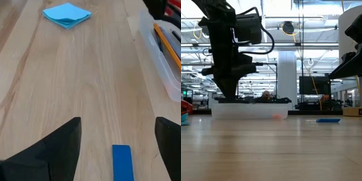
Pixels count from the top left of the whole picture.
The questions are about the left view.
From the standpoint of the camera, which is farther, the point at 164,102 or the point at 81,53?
the point at 81,53

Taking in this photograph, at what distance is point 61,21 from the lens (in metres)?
0.368

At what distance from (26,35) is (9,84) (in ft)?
0.407

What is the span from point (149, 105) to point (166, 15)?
16.5 cm

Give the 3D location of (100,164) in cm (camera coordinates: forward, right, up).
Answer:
(19.0, 1.1, -7.8)

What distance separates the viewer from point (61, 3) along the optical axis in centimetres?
44.0

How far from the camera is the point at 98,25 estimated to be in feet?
1.236

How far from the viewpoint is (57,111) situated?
233mm

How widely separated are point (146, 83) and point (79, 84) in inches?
3.99

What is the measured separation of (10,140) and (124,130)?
0.433ft

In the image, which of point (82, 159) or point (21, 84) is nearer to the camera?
point (82, 159)

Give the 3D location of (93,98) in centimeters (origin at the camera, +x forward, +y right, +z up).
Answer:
(24.8, 0.4, -1.1)

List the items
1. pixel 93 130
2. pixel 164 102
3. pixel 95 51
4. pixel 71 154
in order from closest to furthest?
pixel 71 154 → pixel 93 130 → pixel 164 102 → pixel 95 51

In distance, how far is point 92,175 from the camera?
0.598 feet

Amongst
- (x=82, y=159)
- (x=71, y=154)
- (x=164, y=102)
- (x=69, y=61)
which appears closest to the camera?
(x=71, y=154)

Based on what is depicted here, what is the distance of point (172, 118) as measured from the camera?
22.8 cm

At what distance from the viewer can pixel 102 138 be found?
0.209m

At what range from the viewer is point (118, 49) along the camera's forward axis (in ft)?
1.061

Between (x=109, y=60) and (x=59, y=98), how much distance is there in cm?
11.0

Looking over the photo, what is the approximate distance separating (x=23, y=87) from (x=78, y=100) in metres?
0.083

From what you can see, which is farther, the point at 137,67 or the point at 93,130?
the point at 137,67

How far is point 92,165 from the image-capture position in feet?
0.620

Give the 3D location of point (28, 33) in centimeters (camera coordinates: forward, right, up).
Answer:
(34.8, -11.7, 10.7)
